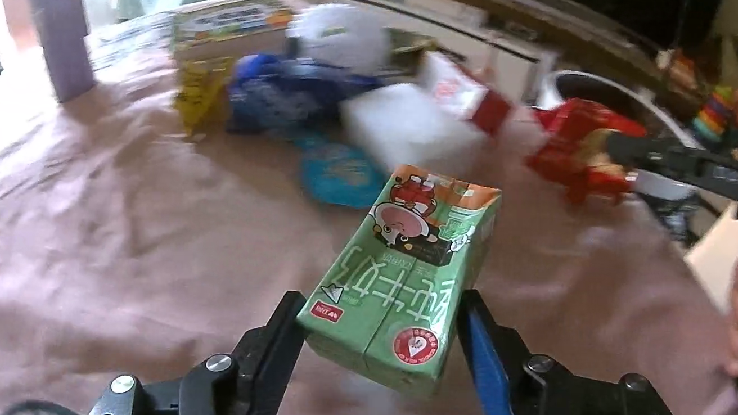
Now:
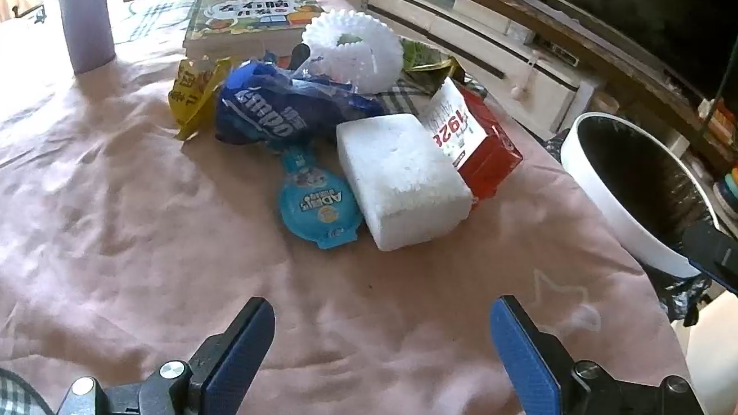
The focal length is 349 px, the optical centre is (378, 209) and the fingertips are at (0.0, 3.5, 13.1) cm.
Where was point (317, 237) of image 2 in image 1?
[350, 200]
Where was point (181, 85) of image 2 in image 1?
[187, 86]
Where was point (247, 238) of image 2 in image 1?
[279, 215]
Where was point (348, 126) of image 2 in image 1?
[355, 101]
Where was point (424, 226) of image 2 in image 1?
[450, 172]
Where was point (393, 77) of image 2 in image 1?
[378, 61]
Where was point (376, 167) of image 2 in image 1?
[394, 128]
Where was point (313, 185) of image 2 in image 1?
[334, 157]
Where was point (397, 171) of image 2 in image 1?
[414, 128]
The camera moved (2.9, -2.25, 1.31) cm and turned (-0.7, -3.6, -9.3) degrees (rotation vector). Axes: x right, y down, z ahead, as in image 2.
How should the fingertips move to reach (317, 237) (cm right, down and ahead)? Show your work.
Match in image 1: (350, 200)
Lens distortion: small
Corrected for the turn = (350, 200) rotated by (0.7, 3.6, 9.3) degrees = (374, 193)
Parallax in x = 374 - 317 = 57 px
Pixels from centre = 374 - 378 = -4 px
Depth = (focal length · move right - pixels from centre · move ahead) / parallax = (349 · 2.9 - (-4) · 1.31) / 57 = (1012.1 - (-5.24)) / 57 = 1017.34 / 57 = 17.8 cm
Right of the camera = (x - centre x) · depth / focal length = (317 - 378) · 17.8 / 349 = -3.1 cm
Down from the camera = (y - centre y) · depth / focal length = (237 - 209) · 17.8 / 349 = 1.4 cm
From the fingertips = (right, down, depth) - fingertips = (-3.1, 1.4, 17.8) - (0.0, 3.5, 13.1) = (-3.1, -2.1, 4.7) cm
Would the fingertips close on that exact spot? no
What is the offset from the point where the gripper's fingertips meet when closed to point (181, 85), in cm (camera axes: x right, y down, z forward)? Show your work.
Match in image 1: (187, 86)
Lens distortion: too large to triangulate
Estimated depth ≈ 19.8 cm
Right of the camera ≈ -13.3 cm
Down from the camera ≈ -8.4 cm
From the fingertips = (right, down, depth) - fingertips = (-13.3, -8.4, 19.8) - (0.0, 3.5, 13.1) = (-13.3, -11.9, 6.7) cm
Would the fingertips close on that exact spot? no
